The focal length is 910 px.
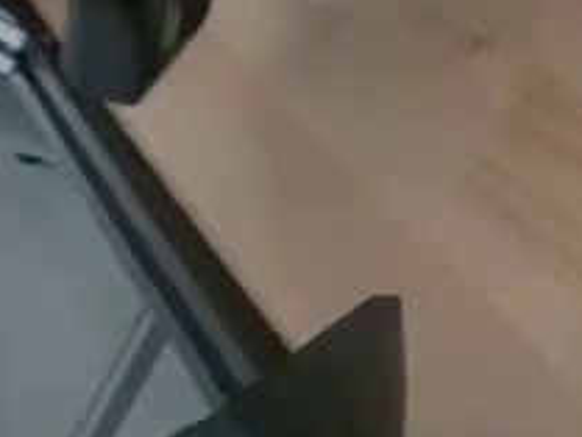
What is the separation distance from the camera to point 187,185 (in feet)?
0.974

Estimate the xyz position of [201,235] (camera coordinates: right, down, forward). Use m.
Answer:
(-0.025, 0.005, 0.288)

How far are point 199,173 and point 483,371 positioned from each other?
0.134m

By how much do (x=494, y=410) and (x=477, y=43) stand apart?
8.5 cm

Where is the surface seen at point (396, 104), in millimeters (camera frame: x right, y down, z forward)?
(27, -28, 227)

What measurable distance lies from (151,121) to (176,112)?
0.051 ft

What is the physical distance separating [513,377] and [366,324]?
0.319ft

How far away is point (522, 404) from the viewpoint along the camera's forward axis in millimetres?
176

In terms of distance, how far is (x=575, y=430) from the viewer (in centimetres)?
16.5

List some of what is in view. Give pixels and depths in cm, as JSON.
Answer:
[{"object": "black frame rail", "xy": [59, 126], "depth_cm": 37.2}]

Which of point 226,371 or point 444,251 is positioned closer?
point 444,251

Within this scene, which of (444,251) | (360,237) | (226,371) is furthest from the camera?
(226,371)

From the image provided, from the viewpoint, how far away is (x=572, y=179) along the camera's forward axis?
0.178 metres

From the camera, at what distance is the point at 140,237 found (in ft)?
0.997

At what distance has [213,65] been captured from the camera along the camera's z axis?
0.991 feet

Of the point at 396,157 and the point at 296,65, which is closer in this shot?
the point at 396,157

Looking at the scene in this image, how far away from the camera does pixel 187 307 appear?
0.274 meters

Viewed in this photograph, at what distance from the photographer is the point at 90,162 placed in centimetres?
34.4
